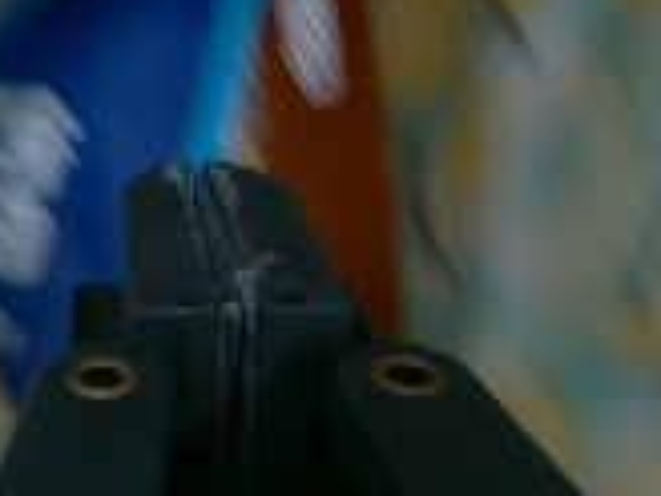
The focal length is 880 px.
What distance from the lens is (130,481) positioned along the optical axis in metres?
0.060

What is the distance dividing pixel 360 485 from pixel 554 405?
0.452 feet

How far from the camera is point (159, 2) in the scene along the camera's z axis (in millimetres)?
166

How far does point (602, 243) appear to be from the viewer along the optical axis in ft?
0.684

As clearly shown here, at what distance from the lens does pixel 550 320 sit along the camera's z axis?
0.203 m

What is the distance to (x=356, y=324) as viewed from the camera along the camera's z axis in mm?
84

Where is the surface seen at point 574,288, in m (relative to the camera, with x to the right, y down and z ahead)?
(0.050, 0.008, 0.205)

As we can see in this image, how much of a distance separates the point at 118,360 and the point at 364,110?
103 mm

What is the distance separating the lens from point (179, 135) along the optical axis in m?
0.159

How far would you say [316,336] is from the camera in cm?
8.2

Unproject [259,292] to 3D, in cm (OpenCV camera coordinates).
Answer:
(-0.7, 0.4, 8.2)

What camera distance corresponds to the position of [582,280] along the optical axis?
8.12 inches

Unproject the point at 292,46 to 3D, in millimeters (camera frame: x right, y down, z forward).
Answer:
(-7, -38, 166)

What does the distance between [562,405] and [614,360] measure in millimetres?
16

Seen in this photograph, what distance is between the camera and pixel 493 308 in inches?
7.89
